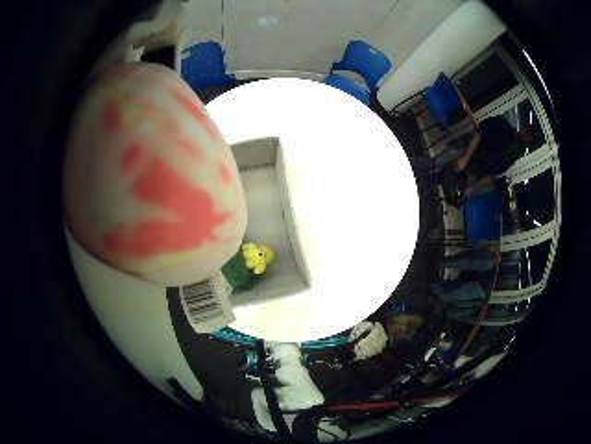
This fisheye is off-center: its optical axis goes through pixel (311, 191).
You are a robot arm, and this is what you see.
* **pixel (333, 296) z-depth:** 37.6cm
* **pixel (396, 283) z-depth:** 44.8cm
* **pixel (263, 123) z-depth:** 45.1cm
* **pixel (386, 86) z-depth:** 158.3cm
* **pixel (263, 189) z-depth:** 39.4cm
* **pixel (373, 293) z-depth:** 41.3cm
